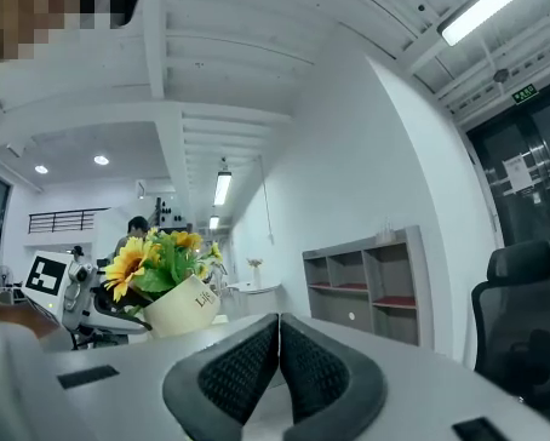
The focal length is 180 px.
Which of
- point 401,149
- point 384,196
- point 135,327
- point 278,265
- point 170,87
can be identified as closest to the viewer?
point 135,327

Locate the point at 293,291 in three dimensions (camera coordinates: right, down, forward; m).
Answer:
(0.167, 0.638, 1.573)

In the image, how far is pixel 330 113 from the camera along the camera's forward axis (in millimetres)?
1052

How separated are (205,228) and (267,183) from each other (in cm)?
282.7

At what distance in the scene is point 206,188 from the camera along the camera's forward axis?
120.22 inches

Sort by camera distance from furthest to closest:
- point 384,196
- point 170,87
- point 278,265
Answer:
point 278,265 > point 170,87 > point 384,196

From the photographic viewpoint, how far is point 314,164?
1.245 m

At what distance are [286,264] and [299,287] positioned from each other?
0.958 ft

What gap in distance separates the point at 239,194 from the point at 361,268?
2.860m

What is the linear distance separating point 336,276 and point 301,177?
810 mm

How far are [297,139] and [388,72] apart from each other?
828 mm

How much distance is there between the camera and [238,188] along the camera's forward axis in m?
3.230

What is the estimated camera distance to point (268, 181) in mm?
2095

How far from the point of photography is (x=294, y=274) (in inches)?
61.13

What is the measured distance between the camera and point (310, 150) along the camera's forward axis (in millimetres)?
1275

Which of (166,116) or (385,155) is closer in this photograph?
(385,155)

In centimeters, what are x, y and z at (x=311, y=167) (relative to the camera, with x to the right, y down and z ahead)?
(26.2, -37.9, 127.1)

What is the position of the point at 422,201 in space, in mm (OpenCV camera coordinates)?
(553, -76, 576)

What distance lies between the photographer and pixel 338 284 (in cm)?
95.6

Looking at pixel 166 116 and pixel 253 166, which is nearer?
pixel 166 116

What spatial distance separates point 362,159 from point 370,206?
24.3 centimetres

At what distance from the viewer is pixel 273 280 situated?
6.747 feet

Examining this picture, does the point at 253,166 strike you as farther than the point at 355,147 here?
Yes
